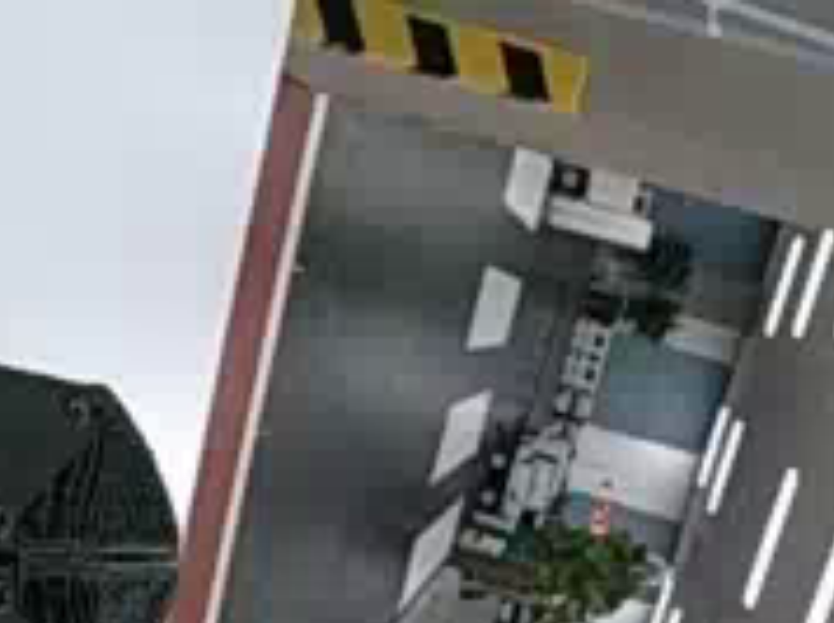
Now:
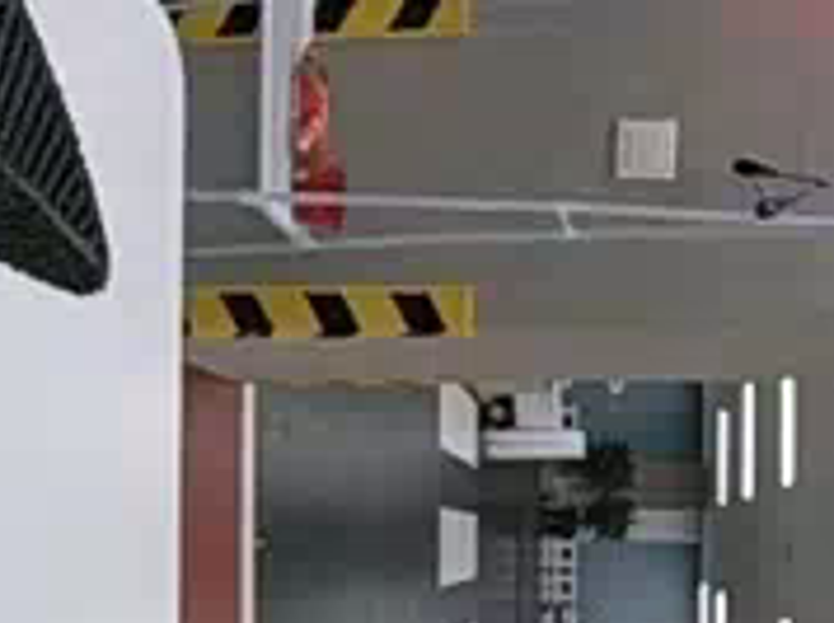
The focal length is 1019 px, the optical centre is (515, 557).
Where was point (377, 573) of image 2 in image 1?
[408, 317]
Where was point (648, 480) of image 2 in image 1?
[701, 288]
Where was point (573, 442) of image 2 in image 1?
[638, 230]
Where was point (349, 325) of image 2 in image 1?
[446, 66]
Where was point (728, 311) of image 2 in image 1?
out of view
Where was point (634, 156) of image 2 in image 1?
out of view
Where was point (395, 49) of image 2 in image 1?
out of view
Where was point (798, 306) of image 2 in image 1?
out of view
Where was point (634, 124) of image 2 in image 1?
out of view
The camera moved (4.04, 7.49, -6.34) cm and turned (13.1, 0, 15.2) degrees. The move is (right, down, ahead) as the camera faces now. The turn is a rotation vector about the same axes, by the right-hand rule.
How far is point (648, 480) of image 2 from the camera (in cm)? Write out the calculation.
Match in image 1: (701, 288)
Lens distortion: small
Corrected for the turn = (701, 288) rotated by (-13.1, 0, -15.2) degrees = (650, 487)
Shift in y = 487 - 480 = 7 px, too small to triangulate
Depth by eye ~ 1067.3 cm
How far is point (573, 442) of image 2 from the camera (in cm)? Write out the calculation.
Match in image 1: (638, 230)
Lens distortion: small
Corrected for the turn = (638, 230) rotated by (-13.1, 0, -15.2) degrees = (576, 451)
Shift in y = 451 - 442 = 9 px, too small to triangulate
Depth by eye ~ 946.7 cm
